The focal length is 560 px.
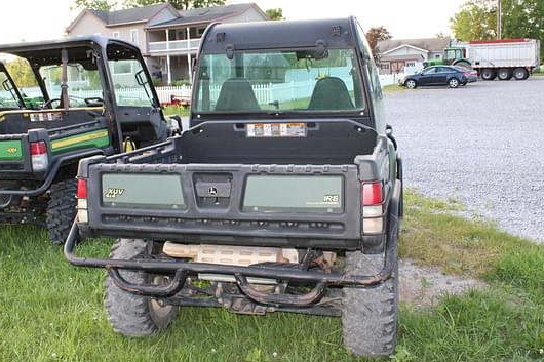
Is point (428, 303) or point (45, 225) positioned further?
point (45, 225)

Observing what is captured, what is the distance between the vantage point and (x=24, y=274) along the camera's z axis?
4.75m

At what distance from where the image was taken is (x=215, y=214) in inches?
116

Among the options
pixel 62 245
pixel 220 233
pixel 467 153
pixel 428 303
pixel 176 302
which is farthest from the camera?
pixel 467 153

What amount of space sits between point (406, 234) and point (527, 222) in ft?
4.72

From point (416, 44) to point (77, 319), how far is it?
74.0m

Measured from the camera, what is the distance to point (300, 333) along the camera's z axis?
3698 mm

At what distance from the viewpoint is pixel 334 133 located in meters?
4.19

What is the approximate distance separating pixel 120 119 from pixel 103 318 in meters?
3.27

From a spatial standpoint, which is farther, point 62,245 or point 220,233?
point 62,245

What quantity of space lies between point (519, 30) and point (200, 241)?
6818cm

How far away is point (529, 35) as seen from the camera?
63.2 m

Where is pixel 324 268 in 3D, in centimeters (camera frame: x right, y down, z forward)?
(33, 55, 353)

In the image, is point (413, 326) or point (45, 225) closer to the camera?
point (413, 326)

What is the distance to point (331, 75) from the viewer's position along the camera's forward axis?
4.66 meters

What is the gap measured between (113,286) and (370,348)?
1646 millimetres

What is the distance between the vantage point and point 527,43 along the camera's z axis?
3844cm

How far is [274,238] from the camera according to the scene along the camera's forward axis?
2.88 metres

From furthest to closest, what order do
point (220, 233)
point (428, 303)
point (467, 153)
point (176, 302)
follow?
point (467, 153), point (428, 303), point (176, 302), point (220, 233)

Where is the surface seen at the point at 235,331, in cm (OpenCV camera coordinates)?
(-24, 100, 373)

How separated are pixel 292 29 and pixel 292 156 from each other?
3.70 feet

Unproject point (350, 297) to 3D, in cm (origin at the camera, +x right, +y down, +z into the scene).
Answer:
(44, 66, 320)

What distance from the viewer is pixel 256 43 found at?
15.4 ft
